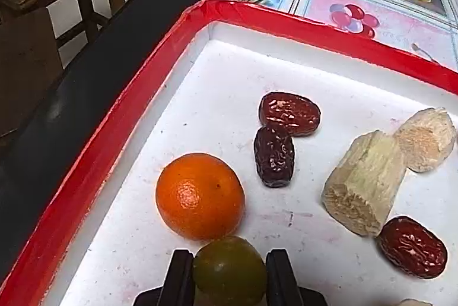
A puck slides from the wrinkled dark brown date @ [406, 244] horizontally toward the left border of the image. Will it go over the image's central vertical line?
yes
If this photo were flipped left-to-right, would the small orange @ [199, 193] appear to the right or left of the wrinkled dark brown date?
right
